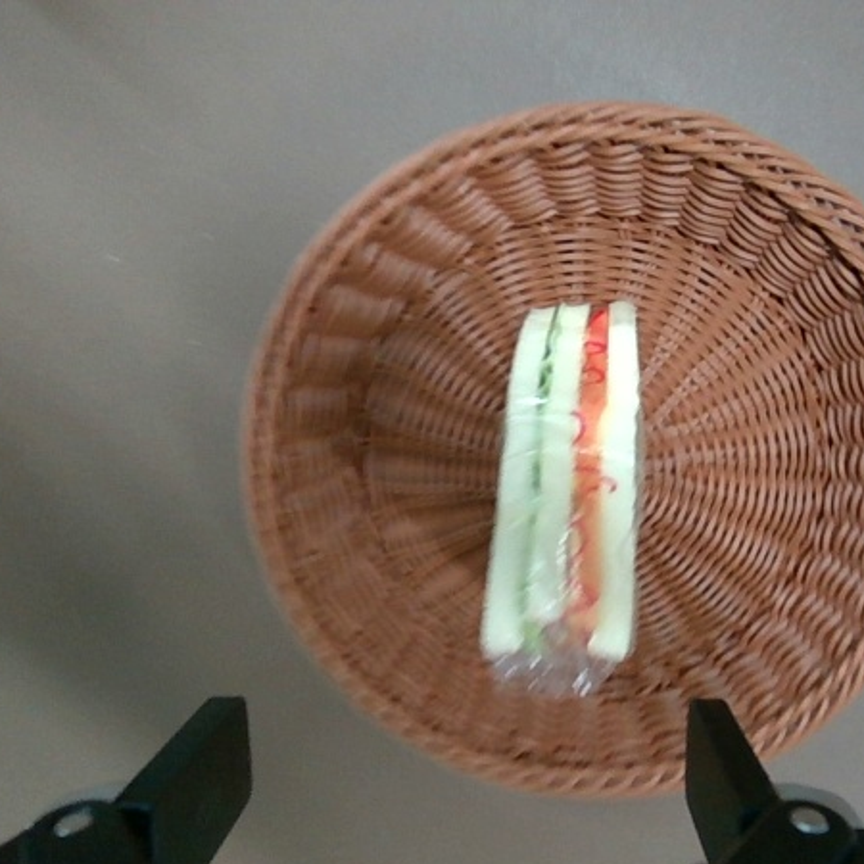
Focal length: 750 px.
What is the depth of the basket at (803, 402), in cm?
31.3
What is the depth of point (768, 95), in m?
0.318
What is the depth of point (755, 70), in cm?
31.7
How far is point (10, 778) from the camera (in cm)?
42.1
